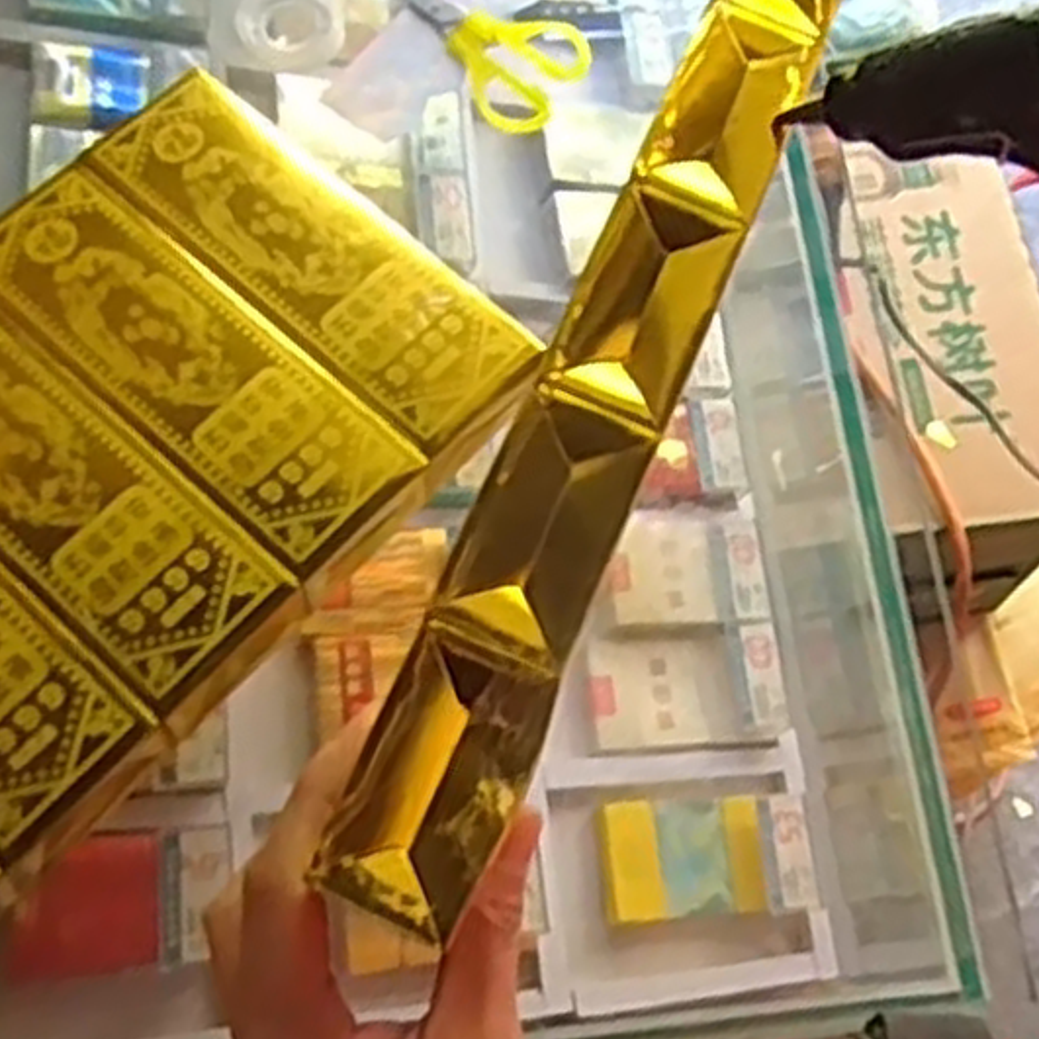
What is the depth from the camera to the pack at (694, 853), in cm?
66.9
